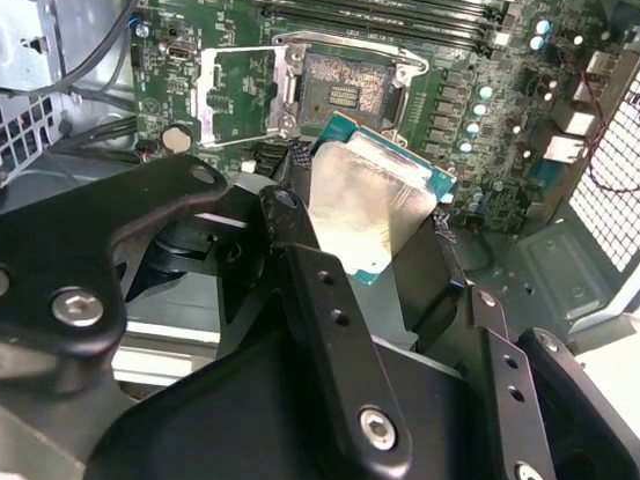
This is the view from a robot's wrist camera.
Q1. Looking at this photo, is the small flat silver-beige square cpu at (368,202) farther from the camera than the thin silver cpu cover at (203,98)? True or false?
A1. False

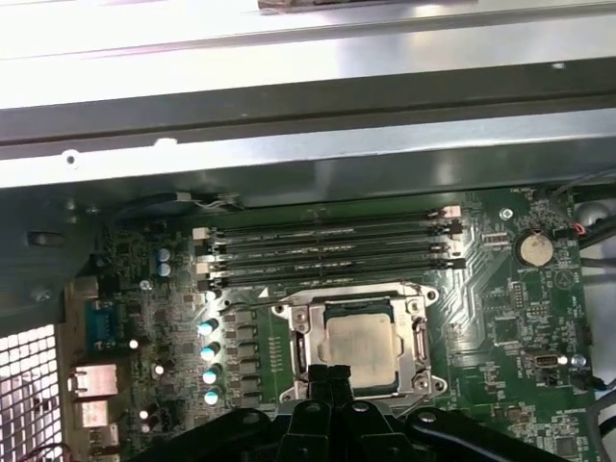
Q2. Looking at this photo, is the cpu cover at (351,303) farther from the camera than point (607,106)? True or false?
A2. True

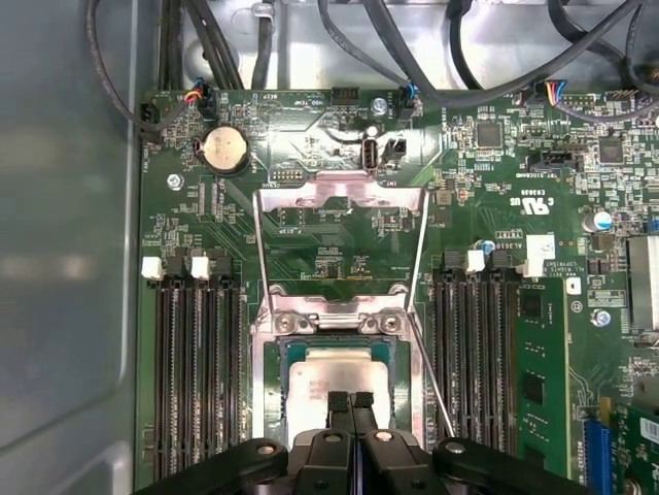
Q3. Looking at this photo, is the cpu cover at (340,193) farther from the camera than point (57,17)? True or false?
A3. True

